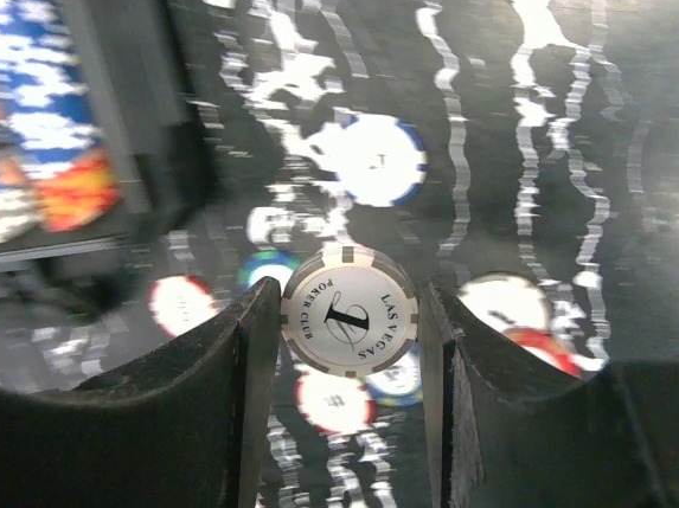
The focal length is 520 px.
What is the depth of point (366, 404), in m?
0.262
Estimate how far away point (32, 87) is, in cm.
19.7
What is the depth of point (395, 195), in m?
0.222
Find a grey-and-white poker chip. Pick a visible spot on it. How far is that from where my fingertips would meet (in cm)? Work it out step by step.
Where the fingertips would meet: at (349, 290), depth ~ 14.9 cm
Grey-and-white poker chip: at (348, 300), depth ~ 14.8 cm
Ahead = object depth - fingertip depth = 14.8 - 14.9 = -0.1 cm
Right of the fingertips ~ 0.0 cm
Down from the fingertips ~ 0.3 cm
Distance = sqrt(ahead**2 + right**2 + down**2) = sqrt((-0.1)**2 + 0.0**2 + 0.3**2) = 0.3 cm
